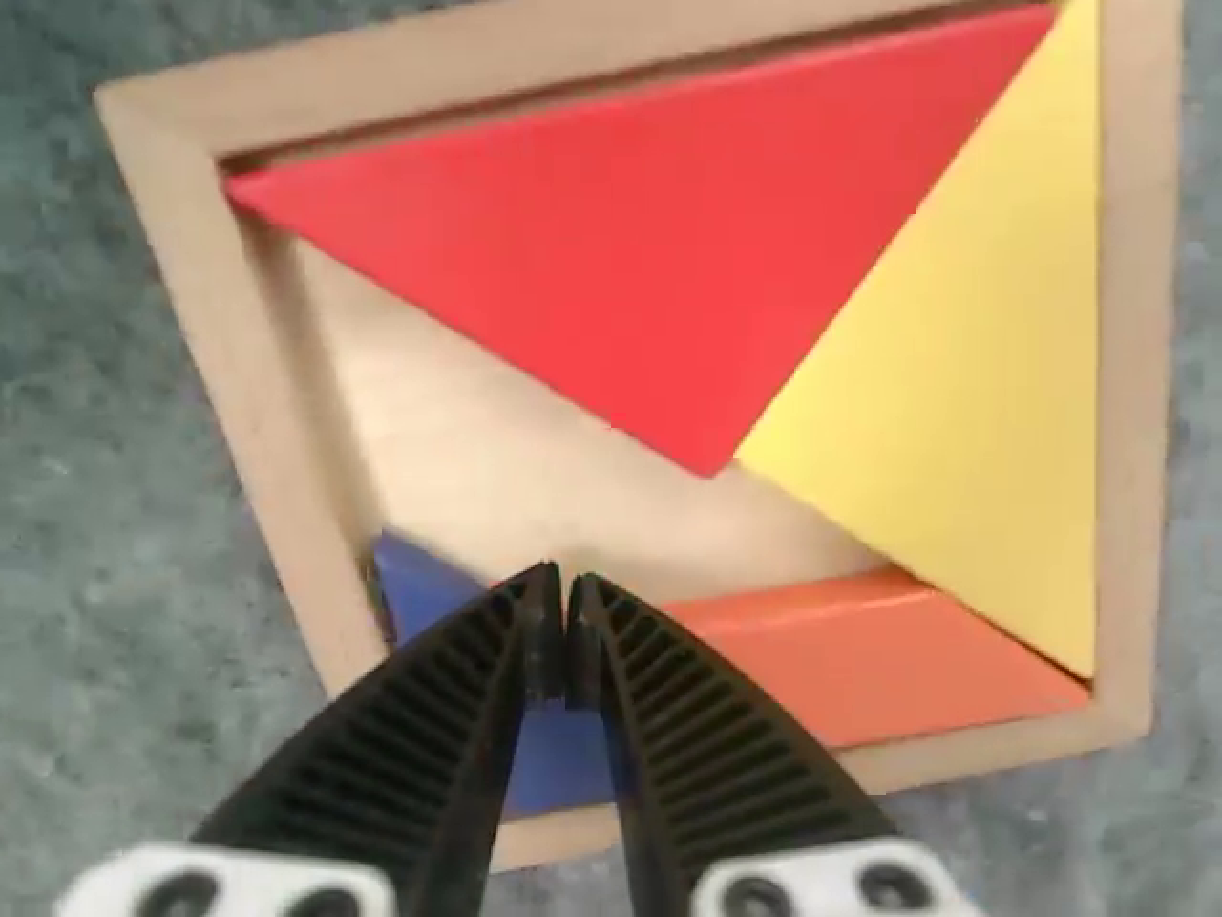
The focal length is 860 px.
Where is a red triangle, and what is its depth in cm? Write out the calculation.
Location: (652, 247)
Edge pixels: (639, 91), (720, 464)
Span in the image = √((720 − 639)² + (464 − 91)²) = 382 px
True span ≈ 4.7 cm
Depth = focal length × true span ÷ span in the image = 860 × 4.7 ÷ 382 = 10.6 cm
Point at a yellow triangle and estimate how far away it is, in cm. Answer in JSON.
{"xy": [930, 425], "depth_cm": 11.5}
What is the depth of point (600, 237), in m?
0.104
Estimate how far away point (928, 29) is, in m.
0.099
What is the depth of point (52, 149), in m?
0.109
